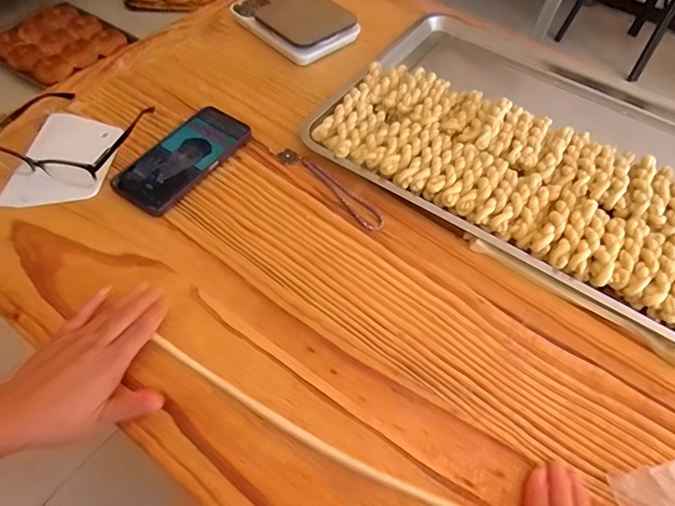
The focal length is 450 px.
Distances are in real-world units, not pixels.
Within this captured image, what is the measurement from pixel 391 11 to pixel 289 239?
18.88 inches

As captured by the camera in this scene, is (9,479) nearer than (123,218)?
No

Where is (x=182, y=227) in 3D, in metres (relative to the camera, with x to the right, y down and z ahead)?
(-0.166, -0.027, 0.485)

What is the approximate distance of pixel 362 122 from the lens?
0.545m

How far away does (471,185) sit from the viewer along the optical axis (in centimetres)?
49.8

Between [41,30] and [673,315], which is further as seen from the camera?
[41,30]

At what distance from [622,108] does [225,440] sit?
0.657 meters

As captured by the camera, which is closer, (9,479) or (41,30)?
(9,479)

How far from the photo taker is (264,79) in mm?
610

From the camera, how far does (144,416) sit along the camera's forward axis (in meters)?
0.368

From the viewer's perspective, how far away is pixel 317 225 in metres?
0.489

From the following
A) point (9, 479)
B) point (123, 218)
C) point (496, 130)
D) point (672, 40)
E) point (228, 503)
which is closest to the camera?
point (228, 503)

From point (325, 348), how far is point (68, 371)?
21.1cm

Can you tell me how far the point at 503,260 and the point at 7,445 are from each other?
0.455 m

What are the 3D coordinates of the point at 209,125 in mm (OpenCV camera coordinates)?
(-152, -151, 537)

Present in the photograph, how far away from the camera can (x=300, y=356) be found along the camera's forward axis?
1.345ft

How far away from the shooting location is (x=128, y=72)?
0.615m

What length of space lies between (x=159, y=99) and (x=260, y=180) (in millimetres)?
210

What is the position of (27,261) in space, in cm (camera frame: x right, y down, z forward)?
(-31.4, 0.9, 45.8)

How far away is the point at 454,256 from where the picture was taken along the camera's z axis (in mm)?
477

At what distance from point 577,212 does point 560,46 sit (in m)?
1.608

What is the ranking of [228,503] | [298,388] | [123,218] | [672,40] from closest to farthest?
1. [228,503]
2. [298,388]
3. [123,218]
4. [672,40]

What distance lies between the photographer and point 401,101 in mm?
566
